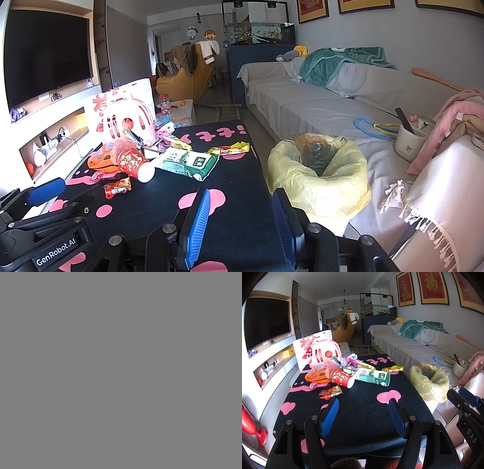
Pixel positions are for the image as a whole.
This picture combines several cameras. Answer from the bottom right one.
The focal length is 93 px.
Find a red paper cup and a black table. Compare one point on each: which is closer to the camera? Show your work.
Red paper cup: pixel (342, 377), depth ~ 35.3 cm
Black table: pixel (363, 414), depth ~ 27.0 cm
Compare the depths: 27.0 < 35.3
Closer to the camera: black table
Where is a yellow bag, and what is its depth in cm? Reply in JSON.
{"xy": [429, 382], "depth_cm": 32.7}
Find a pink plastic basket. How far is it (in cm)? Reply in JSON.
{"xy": [324, 354], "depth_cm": 46.7}
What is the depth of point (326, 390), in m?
0.359
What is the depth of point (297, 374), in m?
0.716
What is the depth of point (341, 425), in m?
0.240
